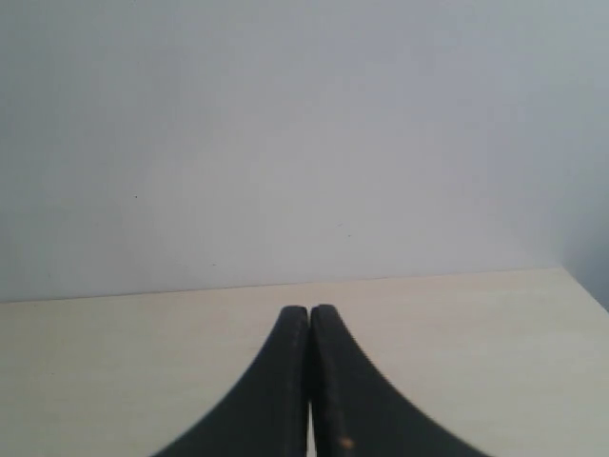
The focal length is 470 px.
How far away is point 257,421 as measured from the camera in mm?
68

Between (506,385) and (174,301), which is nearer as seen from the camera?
(506,385)

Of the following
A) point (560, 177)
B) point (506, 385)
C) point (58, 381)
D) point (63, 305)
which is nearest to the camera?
point (506, 385)

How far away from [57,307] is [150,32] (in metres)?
0.428

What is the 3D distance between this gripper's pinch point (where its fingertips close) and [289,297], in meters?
0.590

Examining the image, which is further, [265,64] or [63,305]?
[63,305]

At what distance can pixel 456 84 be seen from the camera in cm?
58.8

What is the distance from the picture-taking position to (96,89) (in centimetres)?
58.4

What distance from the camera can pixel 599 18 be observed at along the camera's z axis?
21.82 inches

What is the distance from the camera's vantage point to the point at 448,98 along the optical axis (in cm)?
59.7

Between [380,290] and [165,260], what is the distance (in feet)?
1.077

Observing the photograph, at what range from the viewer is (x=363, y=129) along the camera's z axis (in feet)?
2.016

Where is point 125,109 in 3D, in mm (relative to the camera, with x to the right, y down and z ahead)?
(-225, -126, 598)

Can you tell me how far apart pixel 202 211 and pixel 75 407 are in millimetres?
284

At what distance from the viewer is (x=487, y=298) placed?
2.218 feet

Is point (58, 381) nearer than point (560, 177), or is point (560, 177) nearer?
point (58, 381)

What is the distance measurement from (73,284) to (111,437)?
305mm

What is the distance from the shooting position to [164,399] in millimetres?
541

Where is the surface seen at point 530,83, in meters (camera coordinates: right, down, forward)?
(0.283, -0.157, 0.589)

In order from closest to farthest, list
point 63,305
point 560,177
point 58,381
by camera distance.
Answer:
1. point 58,381
2. point 560,177
3. point 63,305

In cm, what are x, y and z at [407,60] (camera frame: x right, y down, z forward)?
(12.7, -18.1, 57.2)

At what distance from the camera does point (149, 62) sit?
1.864 feet

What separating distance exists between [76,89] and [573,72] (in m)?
0.613

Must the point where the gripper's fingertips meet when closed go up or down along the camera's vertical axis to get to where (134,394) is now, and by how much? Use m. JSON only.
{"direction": "down", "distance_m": 0.181}

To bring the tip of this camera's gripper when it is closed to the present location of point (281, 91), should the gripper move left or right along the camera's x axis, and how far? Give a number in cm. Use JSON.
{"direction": "left", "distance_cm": 2.9}

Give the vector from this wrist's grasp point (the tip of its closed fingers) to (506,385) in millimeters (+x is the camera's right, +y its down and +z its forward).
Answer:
(229, 164, 415)

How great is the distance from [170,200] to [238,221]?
0.325 feet
